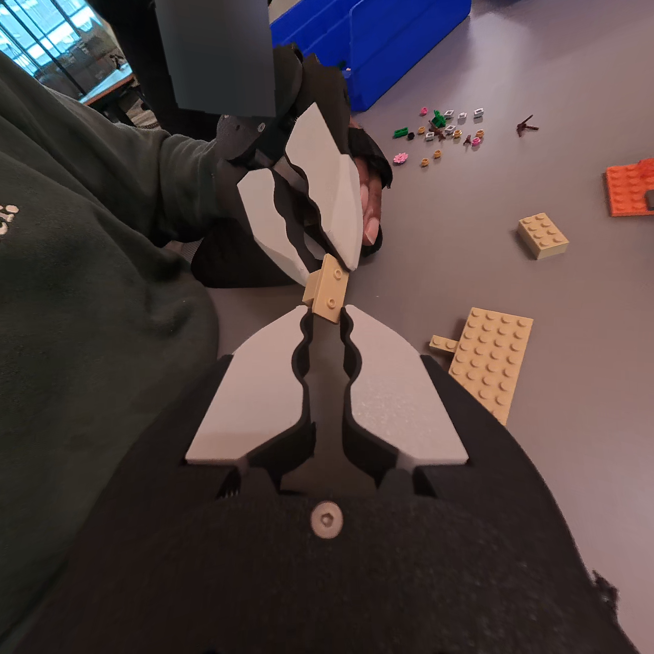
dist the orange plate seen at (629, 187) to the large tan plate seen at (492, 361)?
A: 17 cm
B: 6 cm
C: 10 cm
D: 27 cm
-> A: 17 cm
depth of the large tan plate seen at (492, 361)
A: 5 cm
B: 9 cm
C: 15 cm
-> C: 15 cm
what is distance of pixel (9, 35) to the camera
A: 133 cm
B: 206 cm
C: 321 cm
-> C: 321 cm
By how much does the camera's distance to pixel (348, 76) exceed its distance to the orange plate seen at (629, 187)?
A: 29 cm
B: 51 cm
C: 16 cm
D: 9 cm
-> C: 16 cm
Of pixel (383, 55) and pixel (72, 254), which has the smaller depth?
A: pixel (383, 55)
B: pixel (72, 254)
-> B: pixel (72, 254)
